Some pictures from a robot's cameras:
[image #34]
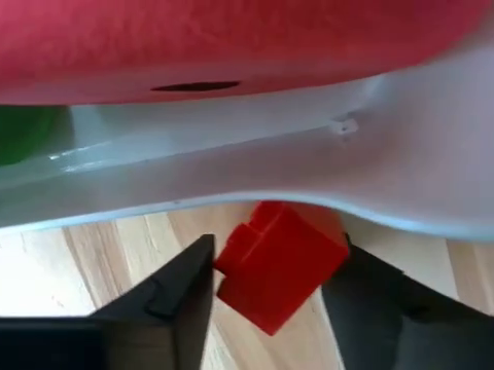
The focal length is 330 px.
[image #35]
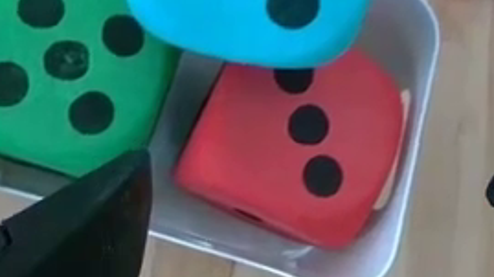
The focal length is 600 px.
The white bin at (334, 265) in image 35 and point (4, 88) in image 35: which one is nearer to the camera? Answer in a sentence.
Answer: Point (4, 88) in image 35 is nearer the lens.
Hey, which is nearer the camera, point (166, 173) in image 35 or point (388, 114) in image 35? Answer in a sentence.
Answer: Pretty sure it's point (388, 114) in image 35.
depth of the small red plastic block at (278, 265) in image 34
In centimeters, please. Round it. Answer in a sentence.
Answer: It's 8 cm away.
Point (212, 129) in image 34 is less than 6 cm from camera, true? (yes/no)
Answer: no
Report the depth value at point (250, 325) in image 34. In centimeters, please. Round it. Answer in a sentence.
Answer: The depth is 13 cm.
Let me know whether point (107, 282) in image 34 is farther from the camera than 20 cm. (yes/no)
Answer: no
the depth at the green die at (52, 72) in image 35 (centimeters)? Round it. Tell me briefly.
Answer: Somewhere near 23 cm.
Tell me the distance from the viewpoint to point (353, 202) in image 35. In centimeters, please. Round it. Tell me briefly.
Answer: Looks like 25 cm.
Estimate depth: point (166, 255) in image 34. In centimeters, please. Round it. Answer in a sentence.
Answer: It's roughly 12 cm from the lens.
